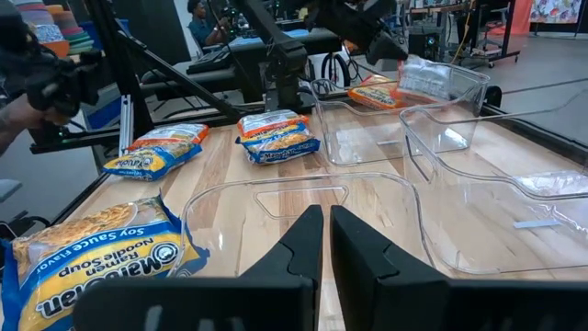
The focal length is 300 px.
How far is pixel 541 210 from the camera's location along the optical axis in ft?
1.130

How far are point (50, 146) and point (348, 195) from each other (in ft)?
2.920

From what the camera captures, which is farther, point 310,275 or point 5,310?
point 5,310

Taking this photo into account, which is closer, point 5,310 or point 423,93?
point 5,310

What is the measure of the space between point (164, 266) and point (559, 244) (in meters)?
0.392

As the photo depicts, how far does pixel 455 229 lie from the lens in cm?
33.2

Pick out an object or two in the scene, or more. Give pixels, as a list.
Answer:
- person (199, 29)

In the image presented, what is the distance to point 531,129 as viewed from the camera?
0.485 metres

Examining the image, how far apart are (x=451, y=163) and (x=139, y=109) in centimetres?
72.7

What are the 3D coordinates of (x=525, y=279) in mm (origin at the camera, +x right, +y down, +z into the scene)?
(205, 100, 266)

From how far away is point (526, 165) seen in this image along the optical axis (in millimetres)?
419

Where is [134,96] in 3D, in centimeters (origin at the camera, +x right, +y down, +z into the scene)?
(-41.2, -18.0, 74.4)

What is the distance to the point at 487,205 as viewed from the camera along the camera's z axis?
14.24 inches

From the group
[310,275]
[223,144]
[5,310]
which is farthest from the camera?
[223,144]

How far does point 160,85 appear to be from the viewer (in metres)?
0.832

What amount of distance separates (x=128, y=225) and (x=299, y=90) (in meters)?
0.571

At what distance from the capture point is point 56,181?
112.4 centimetres

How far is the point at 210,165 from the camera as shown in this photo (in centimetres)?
57.4
